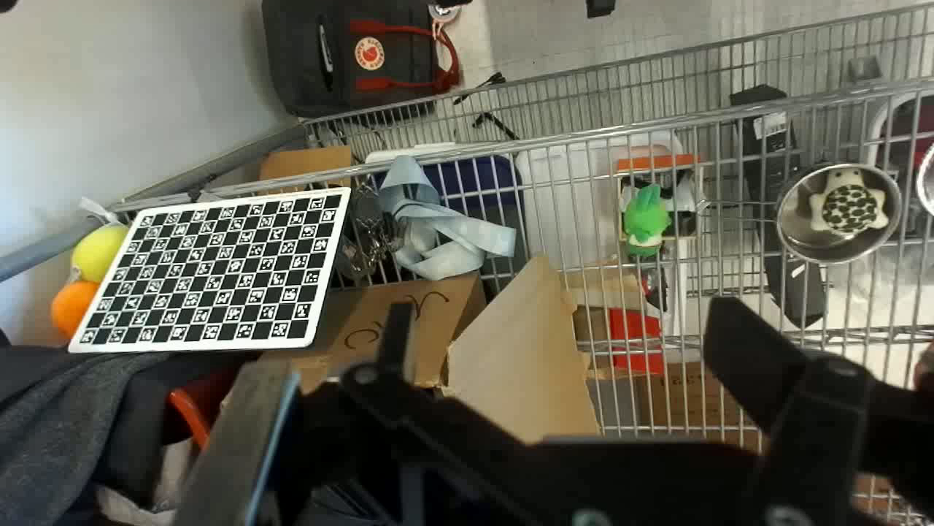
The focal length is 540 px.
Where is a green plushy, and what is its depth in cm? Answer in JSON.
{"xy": [646, 220], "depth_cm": 55.7}
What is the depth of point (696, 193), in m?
0.891
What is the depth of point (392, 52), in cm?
119.8
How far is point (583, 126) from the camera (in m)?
1.166
